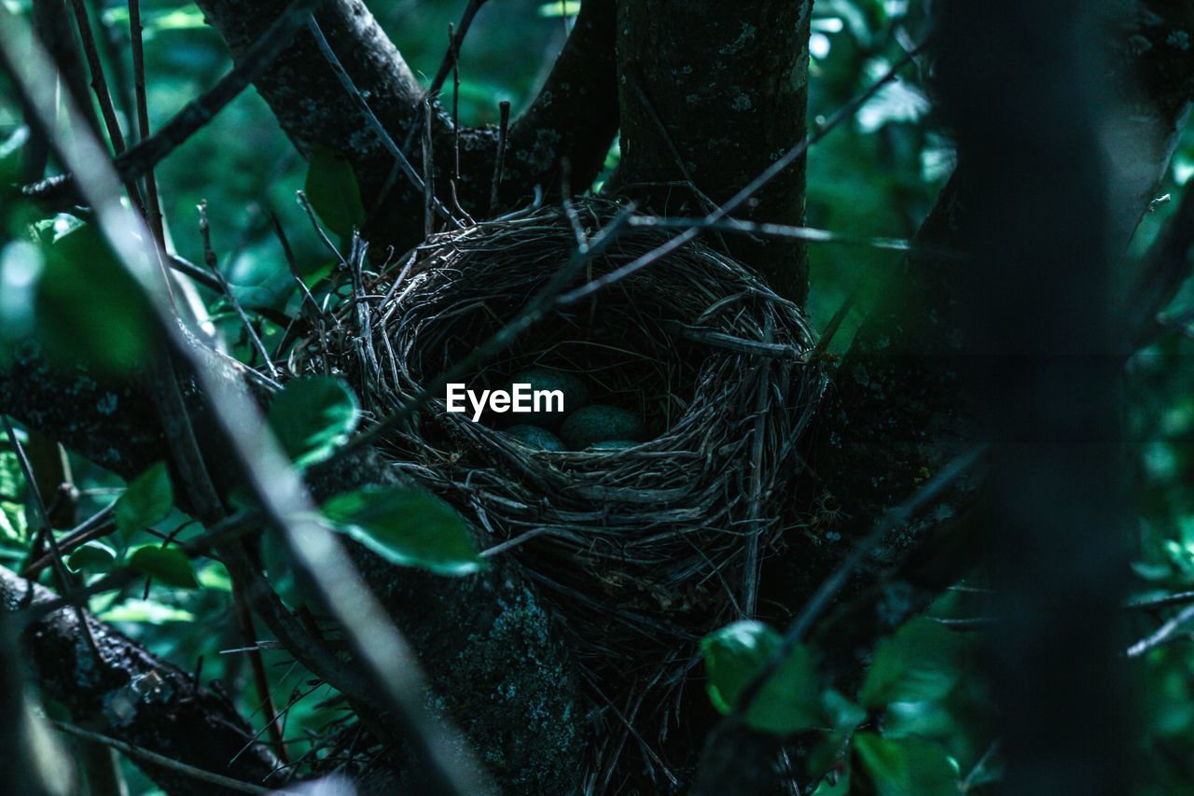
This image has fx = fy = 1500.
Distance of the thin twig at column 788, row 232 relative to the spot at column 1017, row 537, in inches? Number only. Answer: 5.7
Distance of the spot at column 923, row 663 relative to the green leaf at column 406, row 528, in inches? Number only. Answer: 6.3
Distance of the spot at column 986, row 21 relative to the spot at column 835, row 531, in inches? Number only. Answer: 12.6
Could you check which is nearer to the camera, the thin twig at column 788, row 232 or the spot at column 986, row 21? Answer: spot at column 986, row 21
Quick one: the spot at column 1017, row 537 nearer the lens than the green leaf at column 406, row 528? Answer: yep
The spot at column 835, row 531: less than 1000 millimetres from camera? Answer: yep
